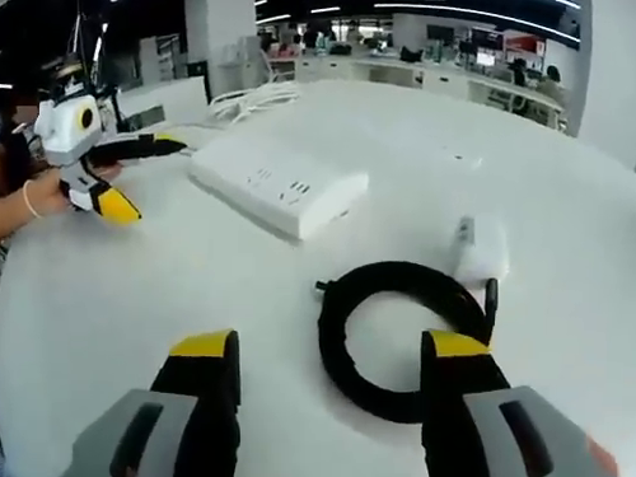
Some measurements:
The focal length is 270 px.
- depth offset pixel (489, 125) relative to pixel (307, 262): 317 millimetres.
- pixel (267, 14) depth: 3706 millimetres.
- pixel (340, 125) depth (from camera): 459 millimetres.
